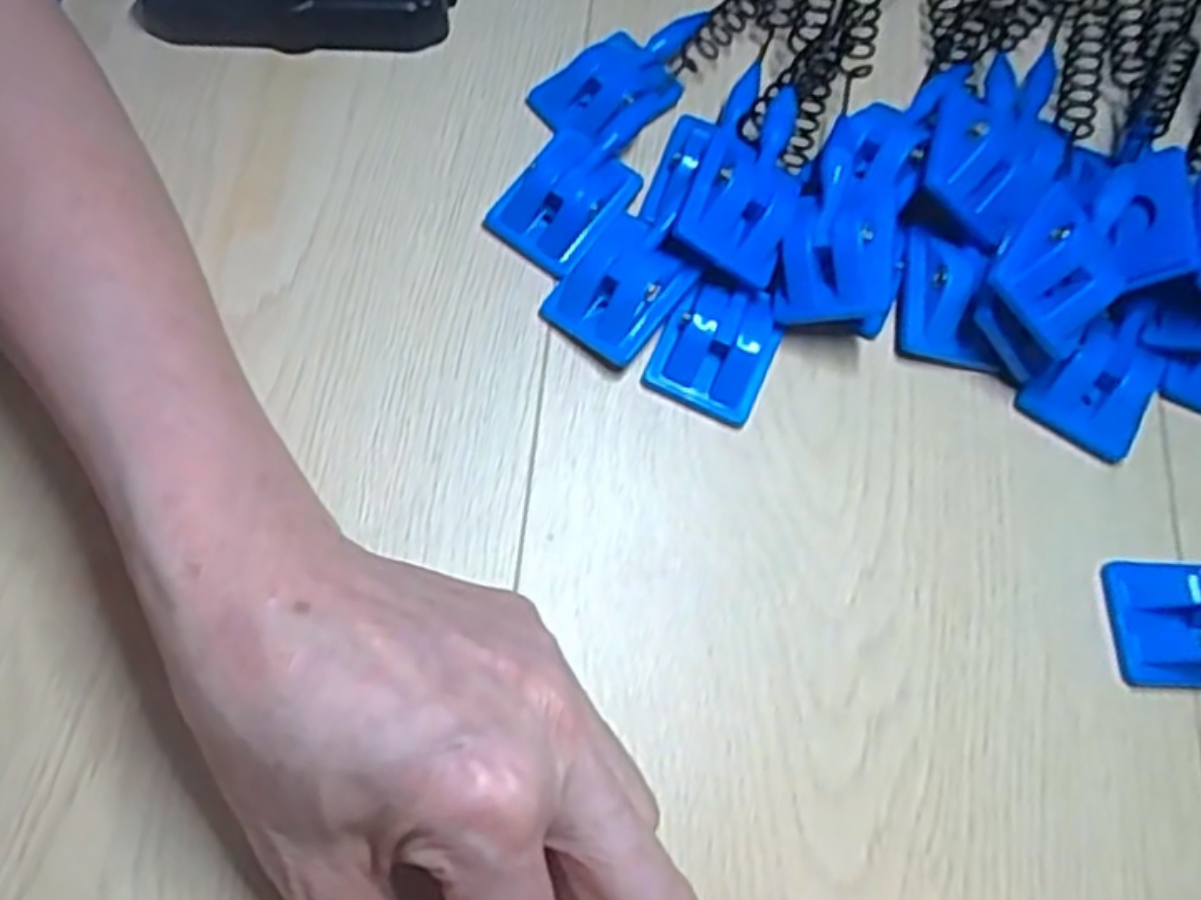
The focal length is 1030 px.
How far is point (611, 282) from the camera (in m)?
0.315
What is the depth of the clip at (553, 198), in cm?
34.1
